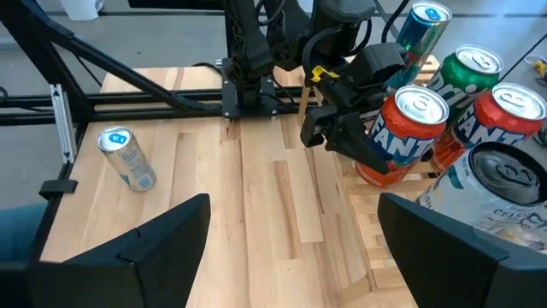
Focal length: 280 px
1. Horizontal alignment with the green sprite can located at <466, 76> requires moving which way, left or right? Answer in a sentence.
Relative to my fingers, the green sprite can located at <466, 76> is on my right.
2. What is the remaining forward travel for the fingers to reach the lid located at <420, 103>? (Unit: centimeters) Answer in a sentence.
Projected onto the approach axis, the distance from the fingertips to the lid located at <420, 103> comes to 18.1 centimeters.
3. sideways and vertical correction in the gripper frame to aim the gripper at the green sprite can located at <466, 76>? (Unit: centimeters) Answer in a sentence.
To line the gripper up with the green sprite can located at <466, 76> in its own frame, it should move 21.7 centimeters right and 3.0 centimeters up.
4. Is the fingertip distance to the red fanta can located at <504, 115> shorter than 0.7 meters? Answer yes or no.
yes
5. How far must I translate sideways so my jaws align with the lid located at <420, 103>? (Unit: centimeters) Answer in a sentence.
The horizontal offset in the image from the tool tip to the lid located at <420, 103> is 13.9 centimeters right.
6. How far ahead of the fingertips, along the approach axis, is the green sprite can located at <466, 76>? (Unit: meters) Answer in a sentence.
The green sprite can located at <466, 76> lies ahead of the gripper tips, along the gripper axis, by 0.238 meters.
